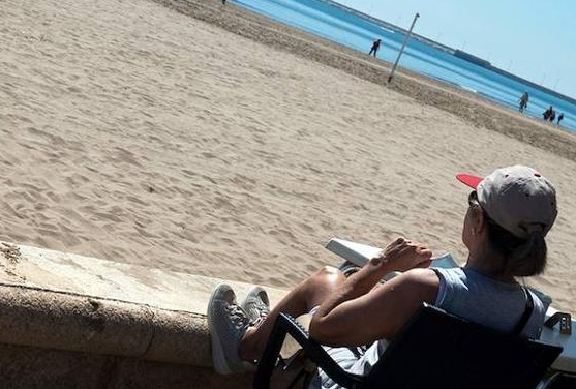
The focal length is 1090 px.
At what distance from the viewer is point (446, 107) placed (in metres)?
27.8

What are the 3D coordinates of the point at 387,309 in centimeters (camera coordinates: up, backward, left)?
(-28, -265, -24)

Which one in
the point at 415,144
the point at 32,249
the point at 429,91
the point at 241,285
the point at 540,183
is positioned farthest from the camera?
the point at 429,91

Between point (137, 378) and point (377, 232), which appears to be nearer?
point (137, 378)

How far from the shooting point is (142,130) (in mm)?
9884

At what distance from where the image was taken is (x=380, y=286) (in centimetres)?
269

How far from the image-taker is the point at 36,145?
7852 millimetres

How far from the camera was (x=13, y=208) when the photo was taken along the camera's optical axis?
6257 mm

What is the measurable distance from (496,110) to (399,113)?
17.2 m

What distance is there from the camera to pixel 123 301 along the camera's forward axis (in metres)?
3.03

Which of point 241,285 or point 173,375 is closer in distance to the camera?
point 173,375

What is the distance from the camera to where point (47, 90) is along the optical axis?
989 centimetres

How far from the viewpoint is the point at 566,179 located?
2113cm

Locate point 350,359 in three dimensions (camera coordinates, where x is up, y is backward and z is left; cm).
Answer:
(-45, -299, -17)

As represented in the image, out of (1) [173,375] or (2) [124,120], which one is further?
(2) [124,120]

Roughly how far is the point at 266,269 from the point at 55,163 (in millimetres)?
1707

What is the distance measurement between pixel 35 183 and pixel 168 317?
402cm

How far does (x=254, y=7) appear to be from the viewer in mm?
60561

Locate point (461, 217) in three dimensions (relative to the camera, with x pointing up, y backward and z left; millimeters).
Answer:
(-248, -11617, -1854)

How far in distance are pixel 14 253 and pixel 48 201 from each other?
11.8ft

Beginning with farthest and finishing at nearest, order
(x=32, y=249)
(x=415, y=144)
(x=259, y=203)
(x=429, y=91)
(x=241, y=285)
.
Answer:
1. (x=429, y=91)
2. (x=415, y=144)
3. (x=259, y=203)
4. (x=241, y=285)
5. (x=32, y=249)

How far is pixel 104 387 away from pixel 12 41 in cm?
925

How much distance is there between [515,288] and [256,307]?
900mm
